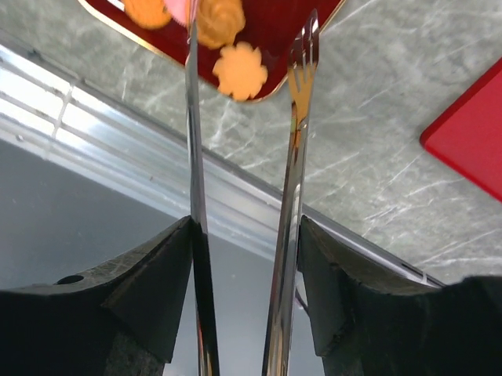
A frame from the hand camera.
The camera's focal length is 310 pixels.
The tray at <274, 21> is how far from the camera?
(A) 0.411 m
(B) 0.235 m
(B) 0.235 m
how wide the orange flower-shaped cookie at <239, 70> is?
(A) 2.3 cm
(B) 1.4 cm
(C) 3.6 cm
(C) 3.6 cm
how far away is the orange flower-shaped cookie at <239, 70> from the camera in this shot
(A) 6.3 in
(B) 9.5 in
(B) 9.5 in
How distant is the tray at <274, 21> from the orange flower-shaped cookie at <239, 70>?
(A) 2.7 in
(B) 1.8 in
(B) 1.8 in
